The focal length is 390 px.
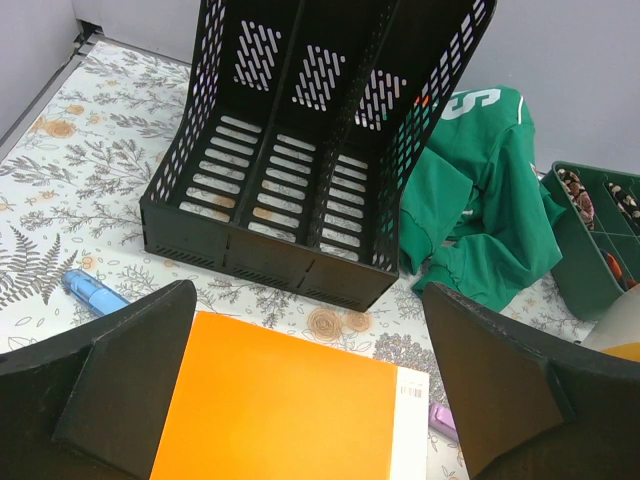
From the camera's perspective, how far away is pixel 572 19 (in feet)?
1.692

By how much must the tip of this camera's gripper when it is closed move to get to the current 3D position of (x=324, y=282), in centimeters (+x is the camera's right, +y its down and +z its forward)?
(1.4, 2.2, 25.9)

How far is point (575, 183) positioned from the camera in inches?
23.39

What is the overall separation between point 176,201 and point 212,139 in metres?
0.117

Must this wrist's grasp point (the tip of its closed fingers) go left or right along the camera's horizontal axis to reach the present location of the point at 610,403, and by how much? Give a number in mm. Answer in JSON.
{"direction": "right", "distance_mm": 45}

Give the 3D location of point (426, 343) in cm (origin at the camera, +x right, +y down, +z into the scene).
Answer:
(13.2, 11.5, 45.2)

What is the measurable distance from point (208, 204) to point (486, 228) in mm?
369

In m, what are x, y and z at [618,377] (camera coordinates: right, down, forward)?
(0.047, 0.021, 0.060)

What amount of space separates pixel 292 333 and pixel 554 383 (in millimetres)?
356

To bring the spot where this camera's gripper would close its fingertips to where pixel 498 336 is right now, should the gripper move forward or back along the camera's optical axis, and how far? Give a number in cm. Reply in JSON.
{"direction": "back", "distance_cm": 5.7}

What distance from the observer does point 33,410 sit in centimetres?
6.5

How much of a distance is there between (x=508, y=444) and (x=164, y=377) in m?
0.096

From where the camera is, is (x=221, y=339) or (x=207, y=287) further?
(x=207, y=287)

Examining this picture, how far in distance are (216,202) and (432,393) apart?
1.075ft

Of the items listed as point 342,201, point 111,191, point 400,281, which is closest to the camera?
point 111,191

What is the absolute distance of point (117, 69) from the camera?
0.548 metres

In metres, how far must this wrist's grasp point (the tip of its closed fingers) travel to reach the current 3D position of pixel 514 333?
0.075

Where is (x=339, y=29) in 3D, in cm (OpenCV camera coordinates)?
(3.1, -24.5, 44.6)

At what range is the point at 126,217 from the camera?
0.430 meters

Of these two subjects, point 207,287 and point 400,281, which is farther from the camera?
point 400,281

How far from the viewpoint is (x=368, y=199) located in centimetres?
54.2

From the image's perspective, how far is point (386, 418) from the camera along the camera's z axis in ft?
1.249

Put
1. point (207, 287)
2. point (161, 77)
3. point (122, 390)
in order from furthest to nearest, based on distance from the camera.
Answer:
point (161, 77)
point (207, 287)
point (122, 390)

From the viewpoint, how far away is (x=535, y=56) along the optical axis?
1.835ft

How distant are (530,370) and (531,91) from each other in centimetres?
66.0

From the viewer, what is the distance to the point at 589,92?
59.8 centimetres

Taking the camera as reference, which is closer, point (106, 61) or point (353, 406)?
point (353, 406)
